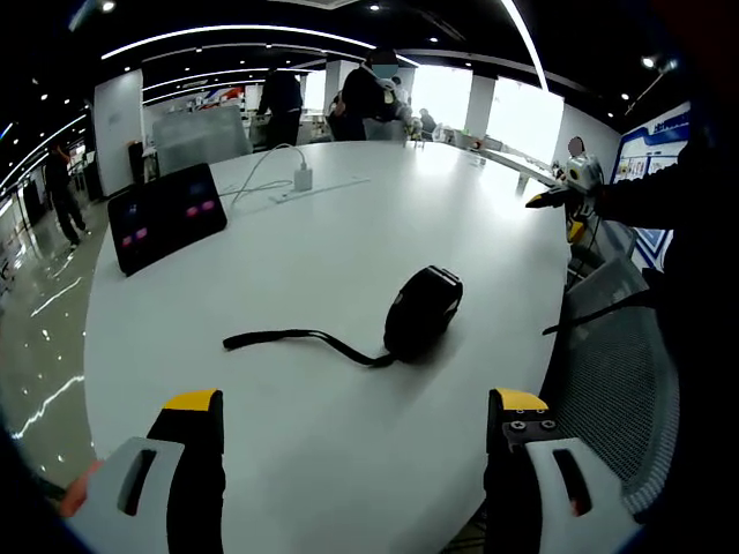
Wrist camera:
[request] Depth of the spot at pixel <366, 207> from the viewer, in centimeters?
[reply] 52.6 cm
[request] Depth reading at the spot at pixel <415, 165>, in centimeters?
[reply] 92.6 cm
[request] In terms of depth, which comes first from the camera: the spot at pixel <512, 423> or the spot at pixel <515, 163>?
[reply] the spot at pixel <512, 423>
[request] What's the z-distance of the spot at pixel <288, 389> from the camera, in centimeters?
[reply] 20.3 cm
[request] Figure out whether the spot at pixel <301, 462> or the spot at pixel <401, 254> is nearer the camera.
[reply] the spot at pixel <301, 462>
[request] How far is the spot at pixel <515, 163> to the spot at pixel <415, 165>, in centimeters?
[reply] 264.5 cm
